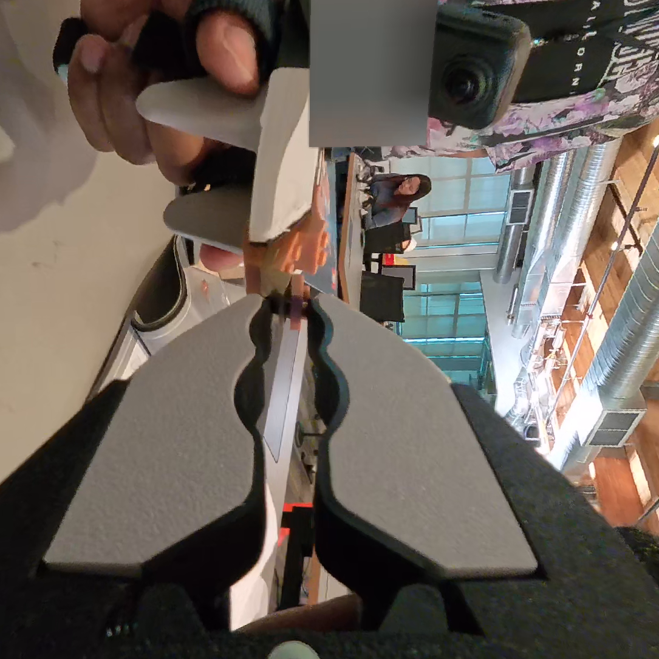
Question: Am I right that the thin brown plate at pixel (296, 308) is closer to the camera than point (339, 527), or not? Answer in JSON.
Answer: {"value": false}

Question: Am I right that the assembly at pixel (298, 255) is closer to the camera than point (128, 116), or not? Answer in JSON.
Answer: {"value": true}

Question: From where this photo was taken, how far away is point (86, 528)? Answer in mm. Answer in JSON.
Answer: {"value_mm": 64}

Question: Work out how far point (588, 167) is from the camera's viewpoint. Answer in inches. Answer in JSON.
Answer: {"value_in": 205.0}

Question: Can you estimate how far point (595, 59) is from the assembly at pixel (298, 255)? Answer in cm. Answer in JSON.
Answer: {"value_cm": 89.4}

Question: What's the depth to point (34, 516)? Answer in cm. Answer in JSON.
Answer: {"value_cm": 6.5}

